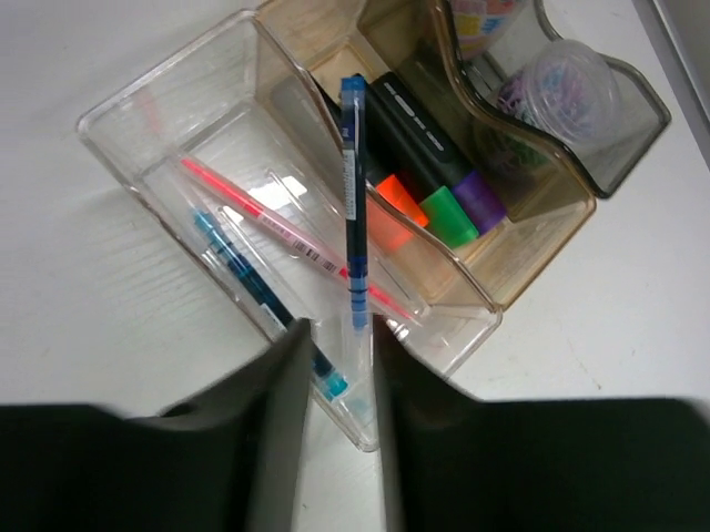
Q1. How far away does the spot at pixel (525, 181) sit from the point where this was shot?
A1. about 23.5 cm

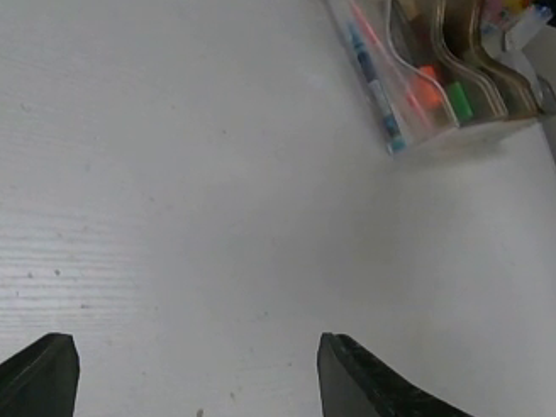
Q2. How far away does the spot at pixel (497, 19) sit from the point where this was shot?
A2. about 66.4 cm

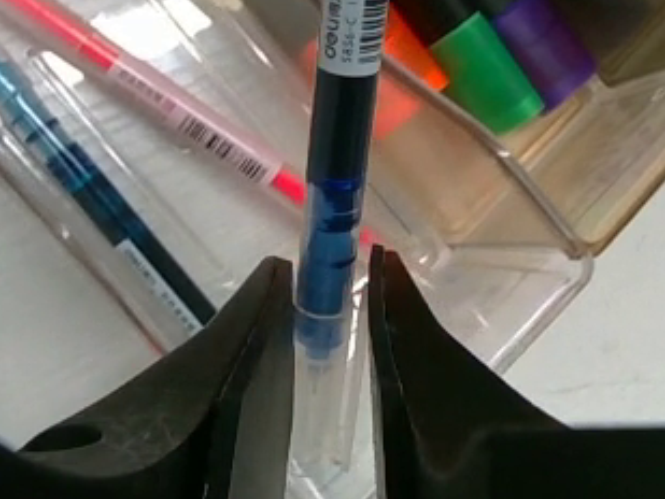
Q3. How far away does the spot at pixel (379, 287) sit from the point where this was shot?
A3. about 12.6 cm

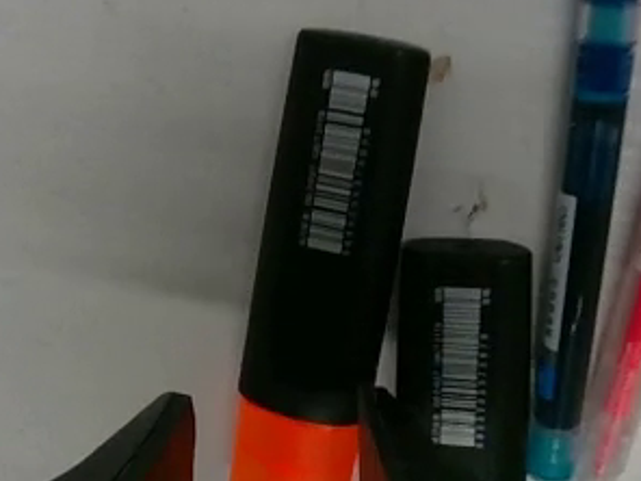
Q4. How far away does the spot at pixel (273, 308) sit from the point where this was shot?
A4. about 16.5 cm

